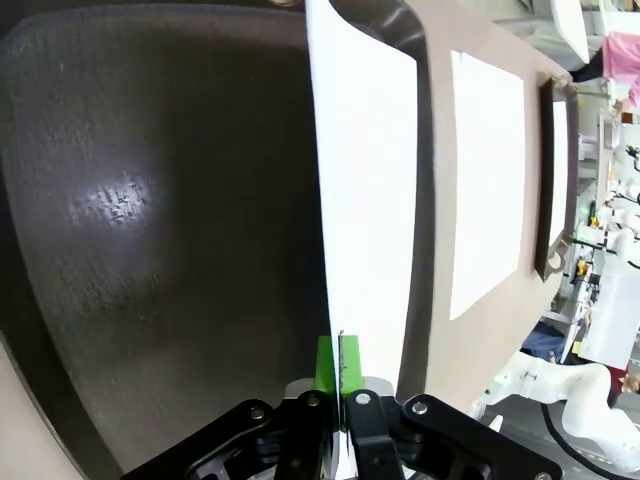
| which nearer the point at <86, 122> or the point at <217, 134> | The point at <86, 122>. |
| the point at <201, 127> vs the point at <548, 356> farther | The point at <548, 356>. |
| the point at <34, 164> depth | 0.120 m. |
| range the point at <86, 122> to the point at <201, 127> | 0.059 m. |
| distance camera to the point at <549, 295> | 0.792 m. |
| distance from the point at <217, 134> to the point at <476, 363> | 0.500 m. |
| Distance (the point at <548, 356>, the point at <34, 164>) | 2.905 m. |
